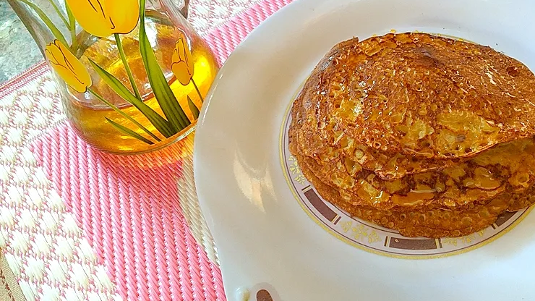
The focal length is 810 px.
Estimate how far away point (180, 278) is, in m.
0.44
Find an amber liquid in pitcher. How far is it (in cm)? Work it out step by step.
Location: (112, 63)
Endpoints: (76, 129), (203, 41)
Span in the image = √((203 - 76)² + (129 - 41)²) = 155 px
Physical span ≈ 9.1 cm
Distance = focal length × physical span / span in the image = 810 × 9.1 / 155 = 47.6 cm
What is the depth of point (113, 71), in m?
0.47
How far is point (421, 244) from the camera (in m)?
0.42
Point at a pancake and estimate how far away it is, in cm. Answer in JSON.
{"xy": [427, 133], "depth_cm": 41.5}
